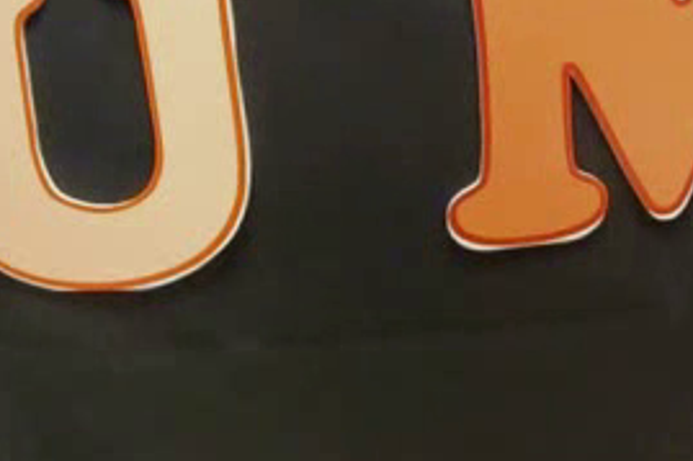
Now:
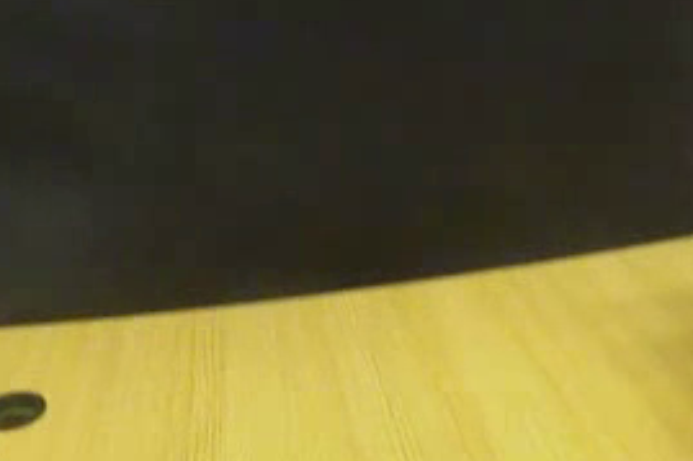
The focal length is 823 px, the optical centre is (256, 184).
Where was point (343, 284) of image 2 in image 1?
out of view
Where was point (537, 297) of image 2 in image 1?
out of view
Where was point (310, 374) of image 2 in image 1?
out of view
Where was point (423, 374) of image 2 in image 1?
out of view
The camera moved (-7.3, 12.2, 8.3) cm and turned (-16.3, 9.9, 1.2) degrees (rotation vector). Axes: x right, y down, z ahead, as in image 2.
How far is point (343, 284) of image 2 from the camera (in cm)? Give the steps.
In image 1: out of view, so can't triangulate
Depth ≈ 61.2 cm
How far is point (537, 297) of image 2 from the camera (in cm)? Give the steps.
In image 1: out of view, so can't triangulate
Depth ≈ 54.8 cm
